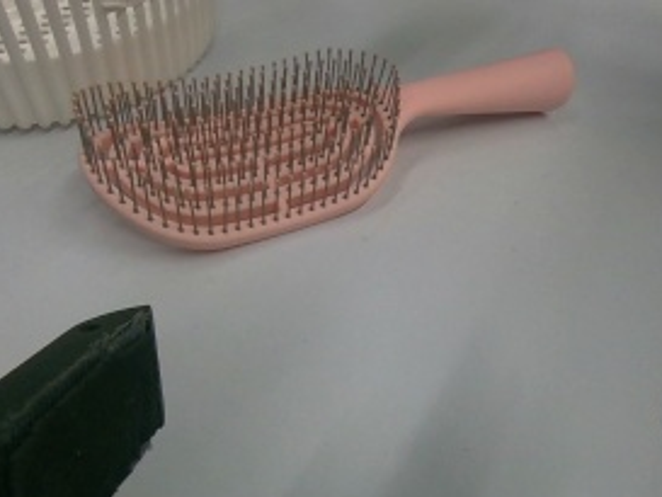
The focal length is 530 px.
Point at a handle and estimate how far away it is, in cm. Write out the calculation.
Position in the image: (517, 86)
Endpoints: (480, 65), (490, 112)
Size in pixels = sqrt((490 - 480)^2 + (112 - 65)^2) = 48 px
True size ≈ 2.3 cm
Distance = focal length * true size / size in pixels = 530 * 2.3 / 48 = 25.4 cm
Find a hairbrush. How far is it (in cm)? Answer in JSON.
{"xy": [231, 158], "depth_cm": 20.0}
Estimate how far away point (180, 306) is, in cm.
17.2
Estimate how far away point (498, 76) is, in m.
0.246
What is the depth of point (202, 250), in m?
0.187
